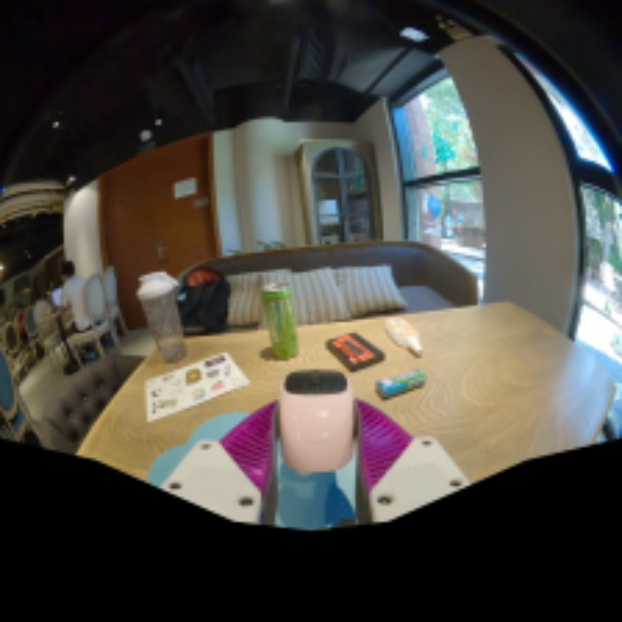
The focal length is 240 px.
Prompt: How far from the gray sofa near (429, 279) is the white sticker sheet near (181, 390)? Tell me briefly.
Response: About 1.469 m, straight-line.

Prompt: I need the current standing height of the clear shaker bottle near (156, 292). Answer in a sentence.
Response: I'd say 0.206 m.

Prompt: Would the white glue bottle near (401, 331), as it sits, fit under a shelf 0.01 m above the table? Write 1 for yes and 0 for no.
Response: 0

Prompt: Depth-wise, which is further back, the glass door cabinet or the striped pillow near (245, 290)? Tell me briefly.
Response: Looks like the glass door cabinet.

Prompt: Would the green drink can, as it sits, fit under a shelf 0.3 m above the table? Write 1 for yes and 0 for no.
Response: 1

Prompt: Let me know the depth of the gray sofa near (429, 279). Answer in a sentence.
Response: The gray sofa near (429, 279) sits about 1.421 m away.

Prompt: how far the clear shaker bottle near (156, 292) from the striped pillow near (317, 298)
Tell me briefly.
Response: About 0.902 m.

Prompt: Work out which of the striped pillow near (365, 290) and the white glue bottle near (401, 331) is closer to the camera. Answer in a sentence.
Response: The white glue bottle is closer.

